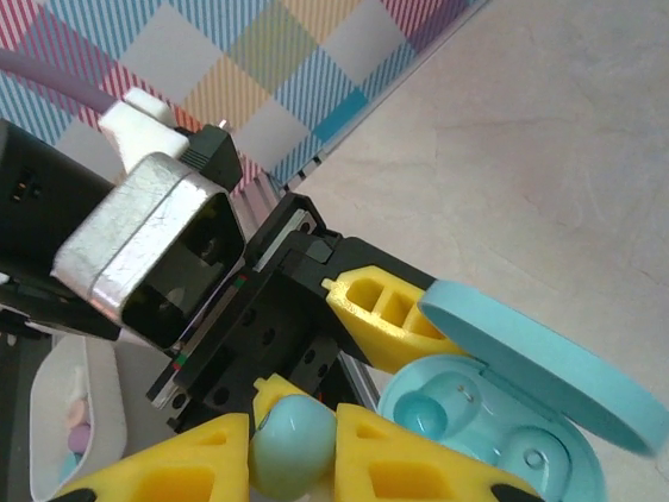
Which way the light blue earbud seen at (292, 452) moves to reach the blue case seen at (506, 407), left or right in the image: right.
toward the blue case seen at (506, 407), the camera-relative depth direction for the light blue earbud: farther
